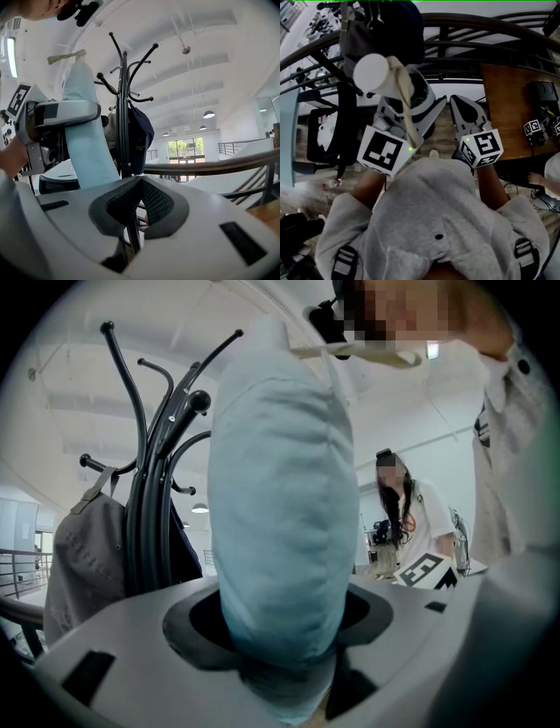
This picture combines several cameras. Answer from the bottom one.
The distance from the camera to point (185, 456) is 2.98 m.
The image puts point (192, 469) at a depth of 3.48 m.
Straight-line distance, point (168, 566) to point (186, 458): 4.00 m.
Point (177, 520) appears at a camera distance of 0.18 m.
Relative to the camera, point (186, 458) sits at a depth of 3.06 m.
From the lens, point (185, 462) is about 3.16 m away.
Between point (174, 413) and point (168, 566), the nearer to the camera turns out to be point (168, 566).
